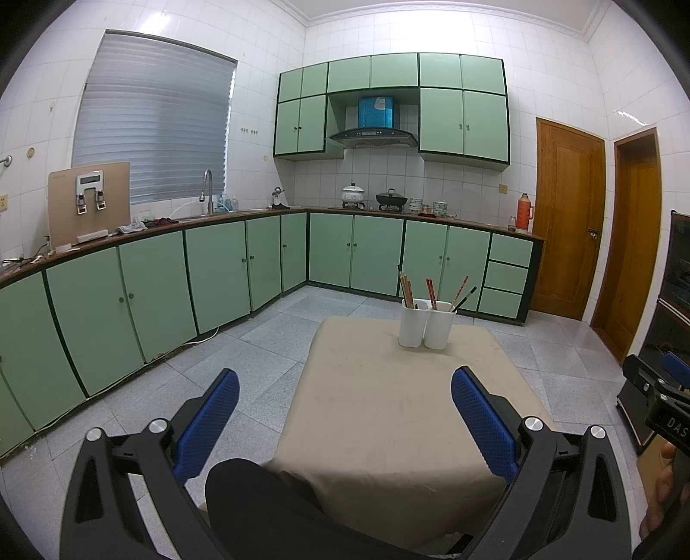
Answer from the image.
how far apart the cloth-covered table at (388, 414) and the point at (224, 166)
Use centimetres. A rough figure will do.
=> 238 cm
Can you tell how far the cloth-covered table at (388, 414) is from the camera (centimetres)? A rough figure will do.
=> 49 cm
what's the gap in depth from the point at (276, 332) to the point at (562, 281)
Use centimetres. A rough figure will do.
=> 31 cm
Order the point at (213, 396) and the point at (167, 194) by distance to the camera: which is closest?
=> The point at (213, 396)
Depth reading at the point at (224, 166) (centimetres)? A rough figure will do.
=> 202 cm
Distance of the point at (400, 79) from the lens (centimetres)? A rough figure will do.
=> 176 cm
distance from the point at (276, 332) to the point at (213, 396) (centimetres)? A rough figure will do.
=> 174 cm
